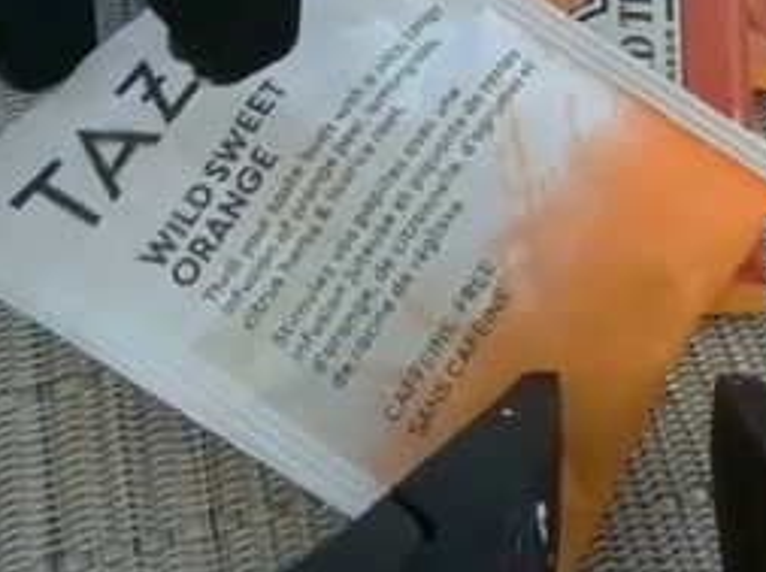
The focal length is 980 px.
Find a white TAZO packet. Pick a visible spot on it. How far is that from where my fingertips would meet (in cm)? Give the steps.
Where the fingertips would meet: pixel (620, 407), depth ≈ 11.0 cm
White TAZO packet: pixel (355, 243), depth ≈ 10.8 cm
Ahead = object depth − fingertip depth = 10.8 − 11.0 = -0.2 cm
Right of the fingertips ≈ -2.9 cm
Down from the fingertips ≈ -1.8 cm
Distance = √(ahead² + right² + down²) = √((-0.2)² + (-2.9)² + (-1.8)²) = 3.4 cm
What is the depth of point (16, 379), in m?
0.103
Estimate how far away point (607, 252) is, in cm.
11.0
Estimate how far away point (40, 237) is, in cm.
10.8
